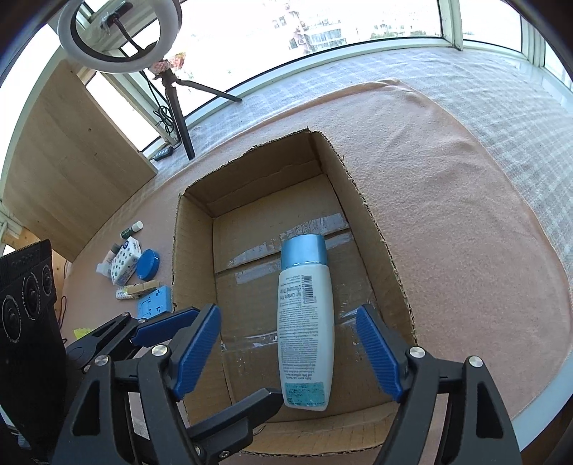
### Can you estimate how far the spot at pixel 154,285 is from the spot at pixel 373,102?
1) 0.61 metres
2) 0.43 metres
2

### Now find how far the spot at pixel 171,111 is from the spot at pixel 282,112.
1) 0.14 metres
2) 0.22 metres
2

### In this picture, how far from the camera is the spot at pixel 282,112?
1) 0.10 metres
2) 0.18 metres
3) 0.33 metres
3

### How far back from the lens is the spot at pixel 424,210?
1) 0.19 metres
2) 0.32 metres
1

### Measure the straight-line distance from the spot at pixel 424,210 to the spot at pixel 165,241.
1) 0.19 metres
2) 0.35 metres
3) 0.65 metres
4) 0.10 metres
2

### Determine whether the spot at pixel 171,111 is located at a distance greater than 0.2 metres from the camera.
1) No
2) Yes
2

### Assess if the spot at pixel 232,94 is at a larger distance from the camera than the spot at pixel 373,102.
1) No
2) Yes
2

